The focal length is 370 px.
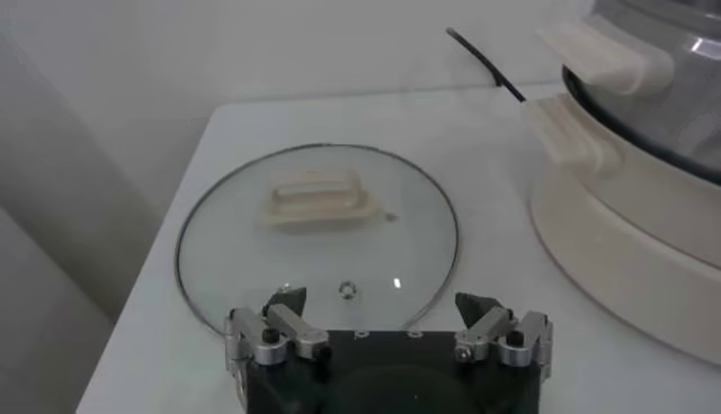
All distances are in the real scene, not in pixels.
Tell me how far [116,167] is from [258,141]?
307mm

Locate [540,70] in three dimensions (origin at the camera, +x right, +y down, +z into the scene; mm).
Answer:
(285, -222, 589)

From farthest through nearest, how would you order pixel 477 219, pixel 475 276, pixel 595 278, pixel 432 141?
1. pixel 432 141
2. pixel 477 219
3. pixel 475 276
4. pixel 595 278

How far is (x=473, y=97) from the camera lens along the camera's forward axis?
1.905ft

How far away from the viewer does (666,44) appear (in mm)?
204

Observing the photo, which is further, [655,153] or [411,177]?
[411,177]

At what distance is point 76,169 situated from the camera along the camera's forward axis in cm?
62.2

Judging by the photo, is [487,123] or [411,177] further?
[487,123]

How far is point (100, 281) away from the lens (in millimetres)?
808

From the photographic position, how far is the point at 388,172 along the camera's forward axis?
443 mm

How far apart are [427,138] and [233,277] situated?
11.96 inches

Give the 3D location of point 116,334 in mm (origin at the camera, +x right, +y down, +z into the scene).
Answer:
(-205, 105, 305)

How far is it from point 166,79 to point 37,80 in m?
0.176

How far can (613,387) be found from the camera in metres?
0.265

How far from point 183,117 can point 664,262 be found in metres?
0.620

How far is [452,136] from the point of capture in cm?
50.3

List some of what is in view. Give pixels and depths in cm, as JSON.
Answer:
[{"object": "cream handle", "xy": [318, 201], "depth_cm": 35.5}]

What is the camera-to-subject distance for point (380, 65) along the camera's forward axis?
562 mm
